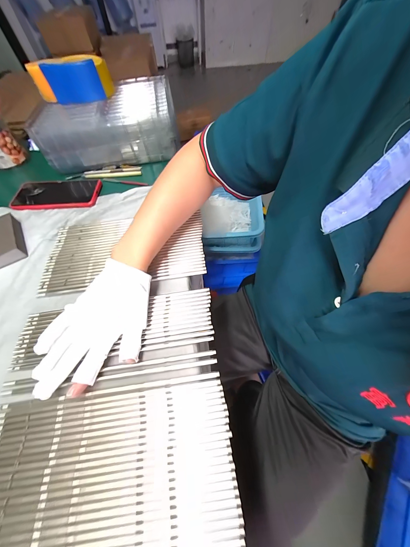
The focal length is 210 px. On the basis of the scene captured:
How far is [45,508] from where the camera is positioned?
0.190 m

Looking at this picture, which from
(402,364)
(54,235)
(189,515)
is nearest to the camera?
(402,364)

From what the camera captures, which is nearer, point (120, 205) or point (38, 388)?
point (38, 388)

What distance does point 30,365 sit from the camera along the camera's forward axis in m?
0.257

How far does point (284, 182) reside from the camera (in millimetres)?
217

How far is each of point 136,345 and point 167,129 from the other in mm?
412

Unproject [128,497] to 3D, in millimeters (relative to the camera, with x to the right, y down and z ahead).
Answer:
(-70, 207, 192)

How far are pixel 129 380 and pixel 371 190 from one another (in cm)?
29.2

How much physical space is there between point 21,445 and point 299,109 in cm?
42.1

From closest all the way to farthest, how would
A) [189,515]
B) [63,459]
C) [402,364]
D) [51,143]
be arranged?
[402,364], [189,515], [63,459], [51,143]

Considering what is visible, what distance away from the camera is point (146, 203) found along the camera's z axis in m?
0.287

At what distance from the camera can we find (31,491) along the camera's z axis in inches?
7.71

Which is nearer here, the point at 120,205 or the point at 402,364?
the point at 402,364

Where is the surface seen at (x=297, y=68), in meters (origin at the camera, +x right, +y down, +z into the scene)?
(0.079, -0.176, 0.178)

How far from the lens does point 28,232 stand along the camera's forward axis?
1.223 feet

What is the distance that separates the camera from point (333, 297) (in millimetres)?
196

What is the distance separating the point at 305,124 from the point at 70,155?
457 millimetres

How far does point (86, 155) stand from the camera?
0.436 m

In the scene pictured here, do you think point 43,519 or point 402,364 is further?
point 43,519

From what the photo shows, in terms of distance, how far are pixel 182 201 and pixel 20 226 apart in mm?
308

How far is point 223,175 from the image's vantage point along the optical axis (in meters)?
0.285

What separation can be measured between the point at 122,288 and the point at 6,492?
0.710ft

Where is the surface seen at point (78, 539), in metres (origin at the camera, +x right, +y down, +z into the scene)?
(-0.109, 0.230, 0.179)
